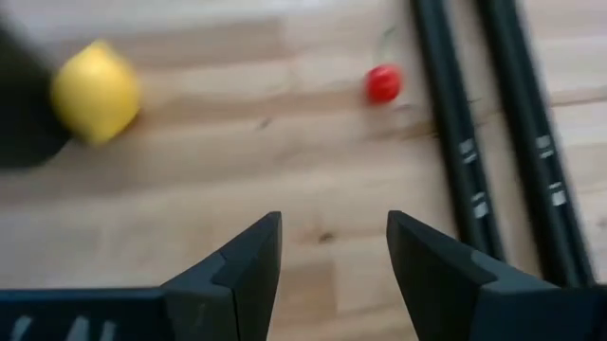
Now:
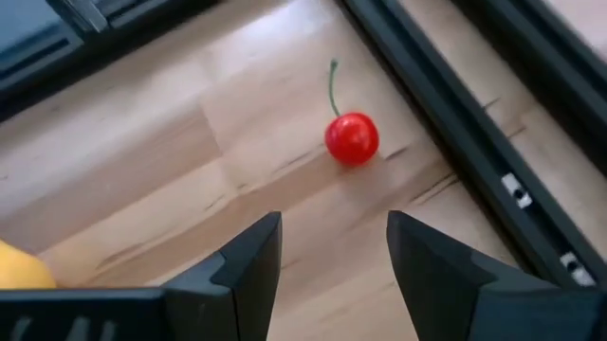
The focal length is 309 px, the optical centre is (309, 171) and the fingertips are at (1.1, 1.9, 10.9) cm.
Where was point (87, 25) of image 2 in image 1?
out of view
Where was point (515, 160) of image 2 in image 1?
[474, 140]
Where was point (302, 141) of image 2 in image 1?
[347, 73]
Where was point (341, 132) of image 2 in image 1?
[378, 77]
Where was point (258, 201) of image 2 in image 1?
[303, 102]
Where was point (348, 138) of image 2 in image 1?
[381, 83]
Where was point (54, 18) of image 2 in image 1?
out of view
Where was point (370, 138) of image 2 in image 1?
[395, 88]
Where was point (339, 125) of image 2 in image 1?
[378, 72]
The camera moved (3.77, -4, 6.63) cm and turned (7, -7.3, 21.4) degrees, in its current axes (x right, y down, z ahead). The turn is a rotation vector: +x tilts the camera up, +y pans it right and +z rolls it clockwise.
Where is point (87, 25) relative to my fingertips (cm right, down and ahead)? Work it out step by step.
Match in image 1: out of view, so can't triangulate
Depth ≈ 19.6 cm
Right of the camera ≈ -14.3 cm
Down from the camera ≈ -9.4 cm
Offset = (right, down, depth) - fingertips = (-14.3, -9.4, 19.6) - (1.1, 1.9, 10.9) = (-15.4, -11.3, 8.7) cm
If I closed now, would that point be between the fingertips? no
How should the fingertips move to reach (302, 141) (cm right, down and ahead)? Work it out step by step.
Match in image 1: (347, 73)
Lens distortion: small
With the camera's turn undone = (347, 73) rotated by (-7, 7.3, -21.4) degrees = (354, 97)
Shift in x = 354 - 302 = 52 px
Pixels from centre = 354 - 309 = 45 px
Depth = (focal length · move right - pixels from centre · move ahead) / shift = (309 · 3.77 - 45 · 6.63) / 52 = (1164.93 - 298.35) / 52 = 866.58 / 52 = 16.7 cm
Right of the camera = (x - centre x) · depth / focal length = (302 - 309) · 16.7 / 309 = -0.4 cm
Down from the camera = (y - centre y) · depth / focal length = (141 - 171) · 16.7 / 309 = -1.6 cm
Offset = (right, down, depth) - fingertips = (-0.4, -1.6, 16.7) - (1.1, 1.9, 10.9) = (-1.5, -3.5, 5.8) cm
If I closed now, would that point be between the fingertips? no
